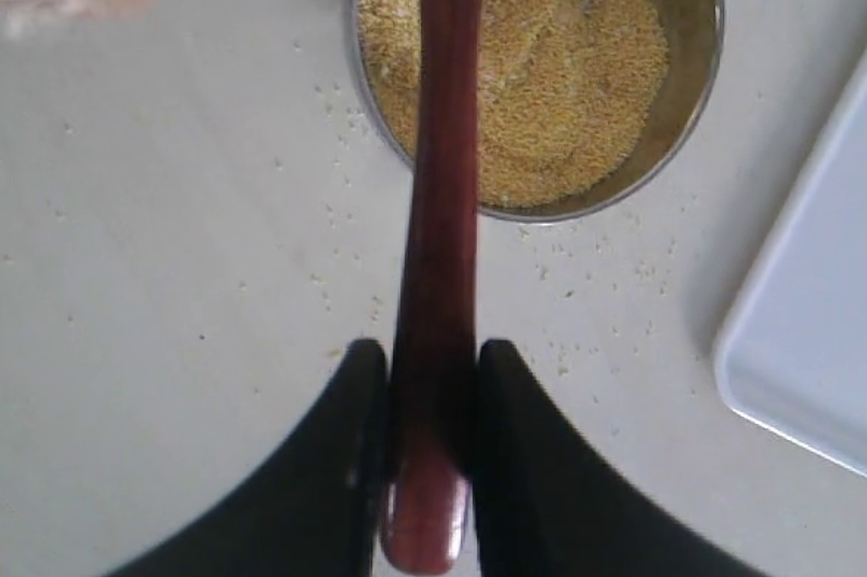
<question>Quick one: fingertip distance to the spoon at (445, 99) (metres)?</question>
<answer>Approximately 0.049m</answer>
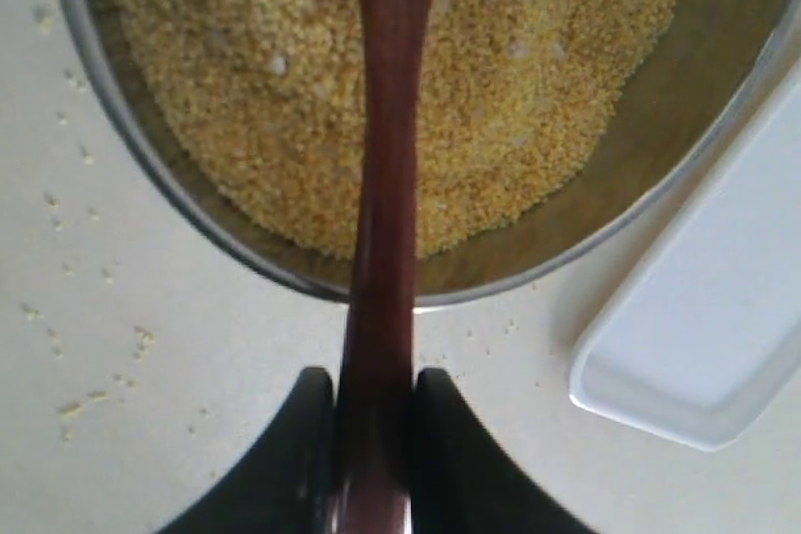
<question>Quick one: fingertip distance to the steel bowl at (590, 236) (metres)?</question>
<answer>Approximately 0.060m</answer>
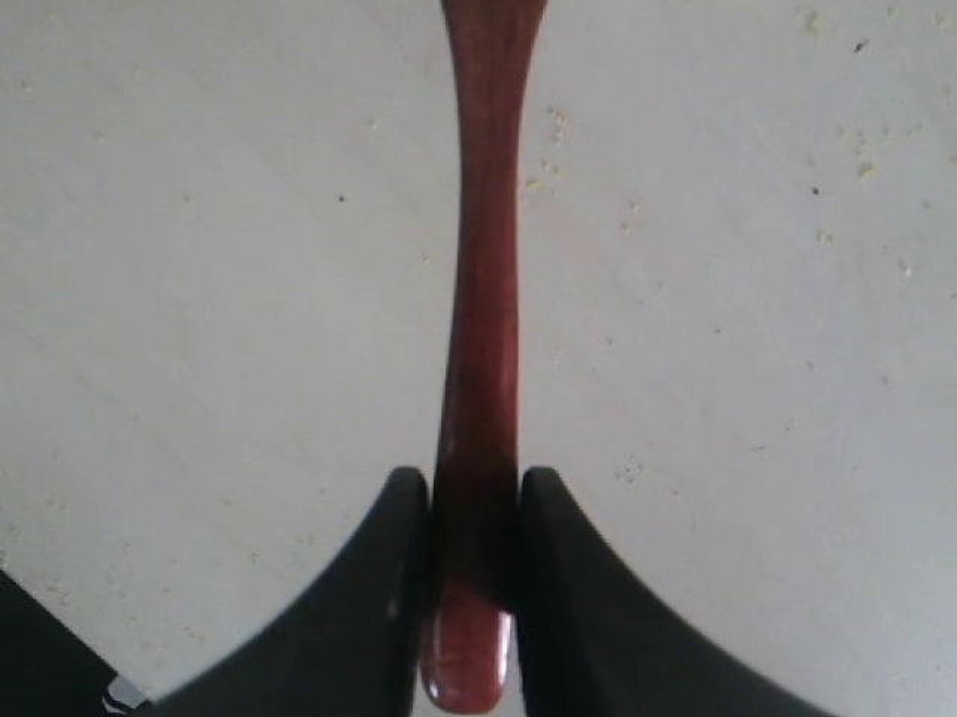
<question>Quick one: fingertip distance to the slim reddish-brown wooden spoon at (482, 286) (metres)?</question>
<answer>Approximately 0.040m</answer>
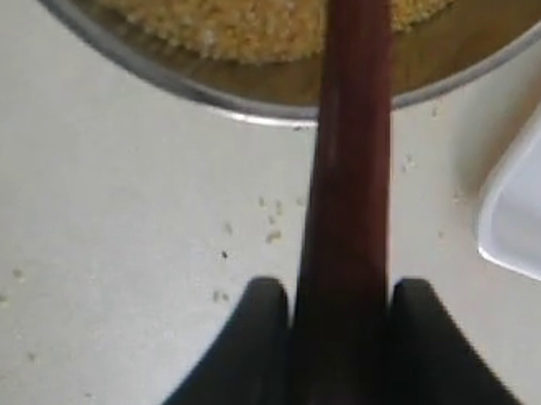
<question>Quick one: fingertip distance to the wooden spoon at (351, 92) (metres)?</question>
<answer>Approximately 0.039m</answer>
